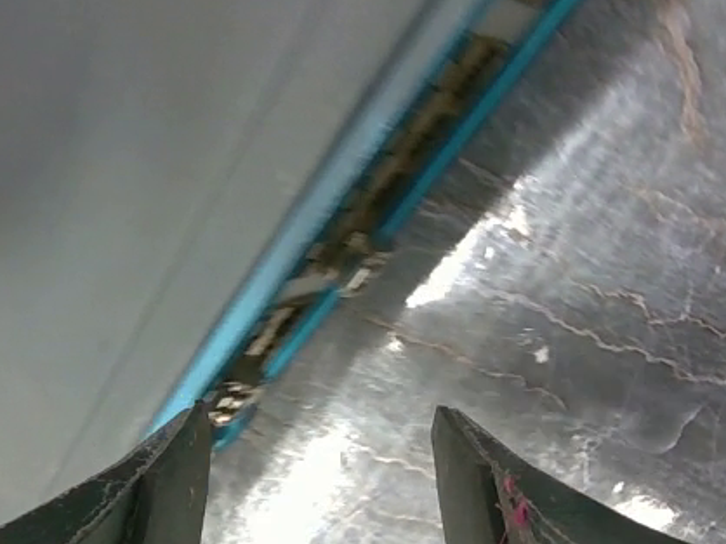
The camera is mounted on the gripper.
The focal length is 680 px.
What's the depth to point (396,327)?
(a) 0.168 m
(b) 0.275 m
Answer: a
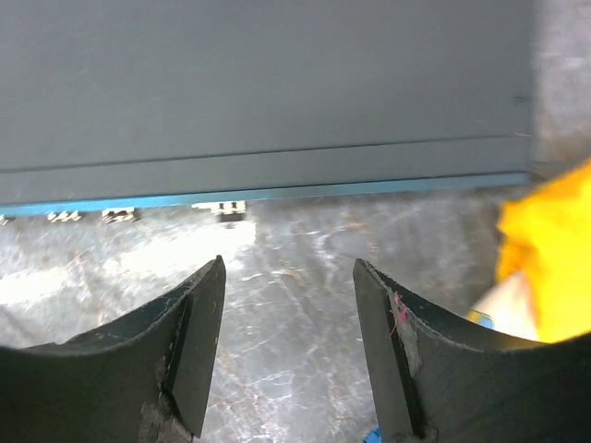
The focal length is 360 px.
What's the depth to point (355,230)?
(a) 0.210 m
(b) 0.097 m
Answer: a
